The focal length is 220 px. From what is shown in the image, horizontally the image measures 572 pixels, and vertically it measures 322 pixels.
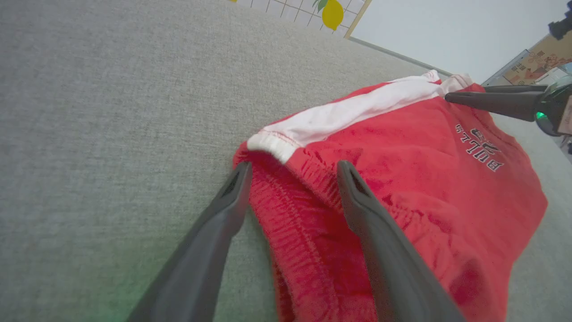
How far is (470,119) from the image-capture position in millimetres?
247

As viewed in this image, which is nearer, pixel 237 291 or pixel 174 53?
pixel 237 291

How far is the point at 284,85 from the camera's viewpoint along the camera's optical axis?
0.171 metres

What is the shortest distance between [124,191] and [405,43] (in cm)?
126.5

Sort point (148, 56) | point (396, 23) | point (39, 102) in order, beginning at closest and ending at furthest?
point (39, 102) → point (148, 56) → point (396, 23)

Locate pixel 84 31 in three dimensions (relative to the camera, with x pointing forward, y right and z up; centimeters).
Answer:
(13.2, -12.6, 7.6)

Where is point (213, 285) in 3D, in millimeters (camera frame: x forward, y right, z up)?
(67, -22, -41)

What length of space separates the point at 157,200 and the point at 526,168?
0.334m

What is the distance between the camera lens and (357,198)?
3.52 inches

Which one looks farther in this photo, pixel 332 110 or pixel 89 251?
pixel 332 110

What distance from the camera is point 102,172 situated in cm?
9.6

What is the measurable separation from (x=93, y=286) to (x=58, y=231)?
0.085 feet

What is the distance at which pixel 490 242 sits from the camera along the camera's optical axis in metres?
0.147

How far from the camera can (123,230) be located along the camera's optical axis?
8.8cm

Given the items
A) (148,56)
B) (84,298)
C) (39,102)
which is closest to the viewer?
(84,298)

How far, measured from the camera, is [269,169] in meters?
0.122

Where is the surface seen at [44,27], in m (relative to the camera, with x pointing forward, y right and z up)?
(0.124, -0.146, 0.076)

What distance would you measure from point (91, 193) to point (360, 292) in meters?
0.124

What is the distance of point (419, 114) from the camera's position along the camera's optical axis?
8.04 inches

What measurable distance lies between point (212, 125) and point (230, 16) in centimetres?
13.4

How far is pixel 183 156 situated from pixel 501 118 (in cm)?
45.6

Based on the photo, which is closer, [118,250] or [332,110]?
[118,250]

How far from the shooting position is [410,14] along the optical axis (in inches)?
35.81
